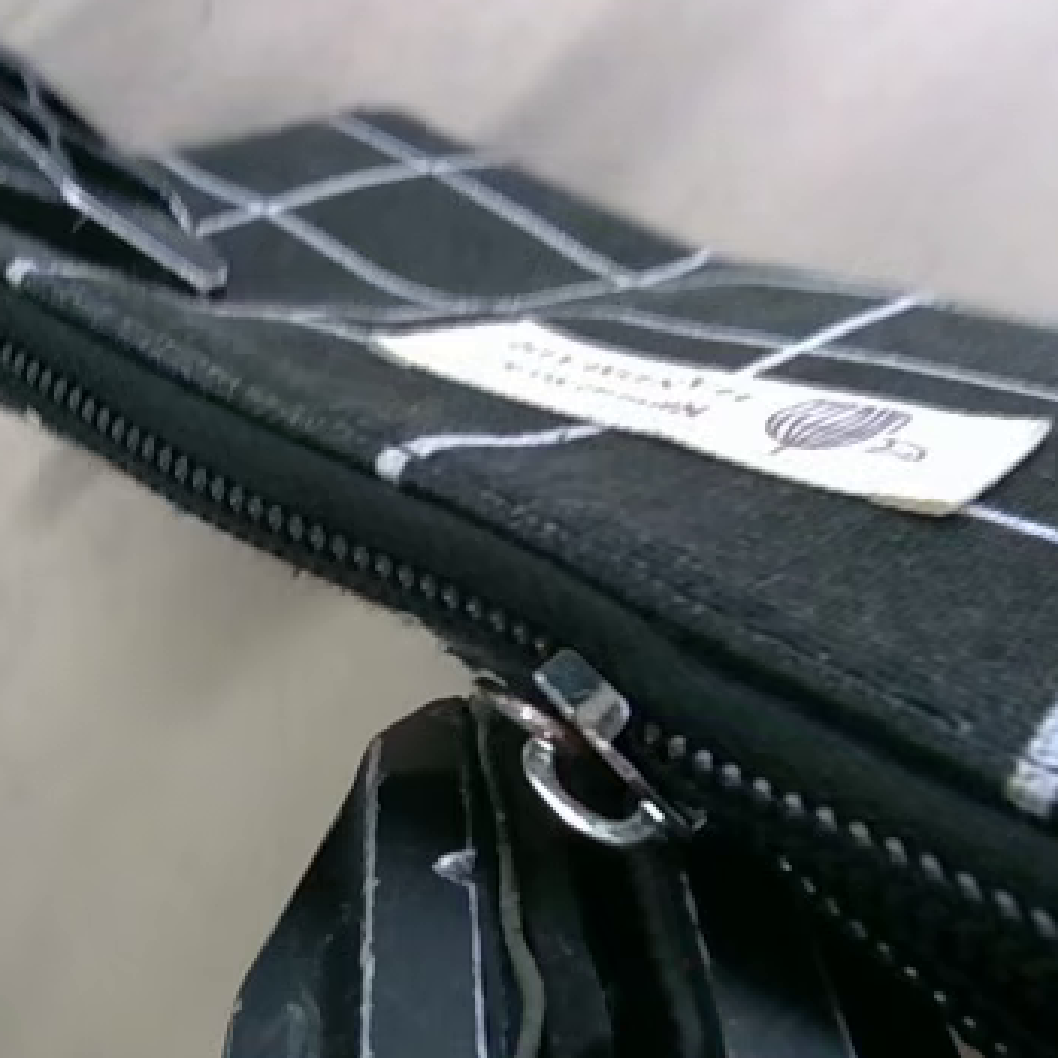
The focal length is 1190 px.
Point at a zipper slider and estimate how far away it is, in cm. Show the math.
Pixel: (584, 714)
Edge pixels: (534, 676), (645, 842)
Span in the image = √((645 − 534)² + (842 − 676)²) = 200 px
Real span ≈ 1.1 cm
Distance from the camera = focal length × real span / span in the image = 1190 × 1.1 / 200 = 6.5 cm
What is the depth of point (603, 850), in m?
0.069
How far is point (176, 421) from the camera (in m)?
0.077
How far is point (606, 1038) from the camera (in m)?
0.063
